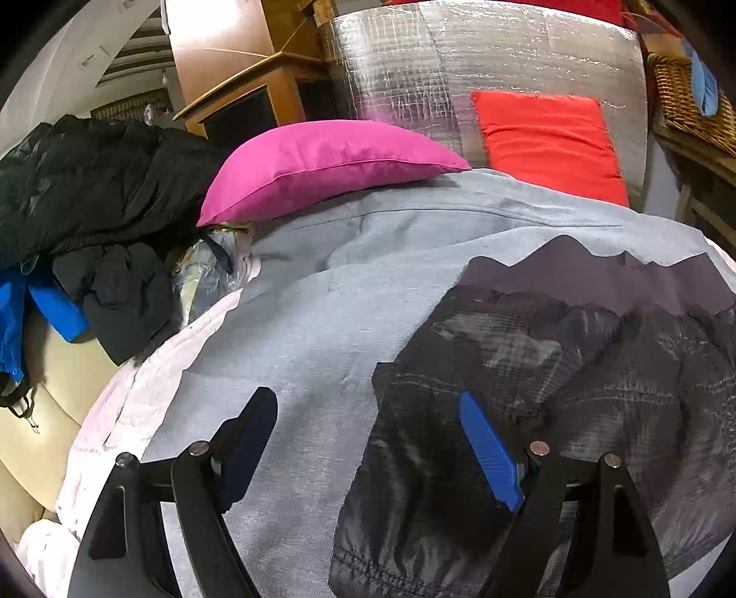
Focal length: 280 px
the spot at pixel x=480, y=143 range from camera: 668mm.
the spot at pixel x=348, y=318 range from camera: 302mm.
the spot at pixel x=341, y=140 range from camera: 331mm.
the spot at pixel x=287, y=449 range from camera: 196mm.
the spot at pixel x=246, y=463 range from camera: 75mm.
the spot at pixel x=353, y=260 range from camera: 402mm.
